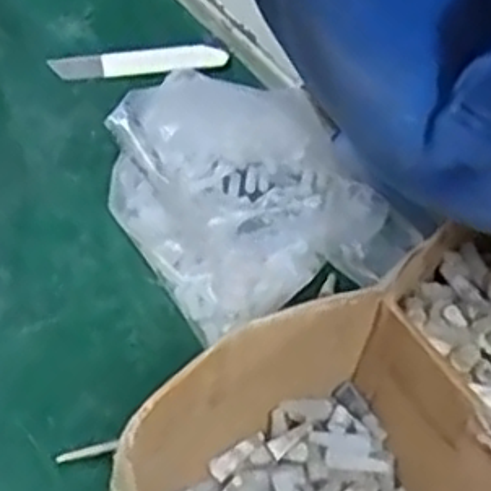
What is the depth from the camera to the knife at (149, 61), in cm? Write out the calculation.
Edges: (53, 71), (229, 53)
True size across the line of sight ≈ 11.0 cm
Size in pixels = sqrt((229 - 53)^2 + (71 - 53)^2) = 177 px
Focal length ≈ 970 px
Distance from the camera = focal length * true size / size in pixels = 970 * 11.0 / 177 = 60.3 cm
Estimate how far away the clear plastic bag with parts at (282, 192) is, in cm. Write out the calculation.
Edges: (135, 89), (286, 304)
True size across the line of sight ≈ 14.2 cm
Size in pixels = sqrt((286 - 135)^2 + (304 - 89)^2) = 263 px
Distance from the camera = focal length * true size / size in pixels = 970 * 14.2 / 263 = 52.4 cm
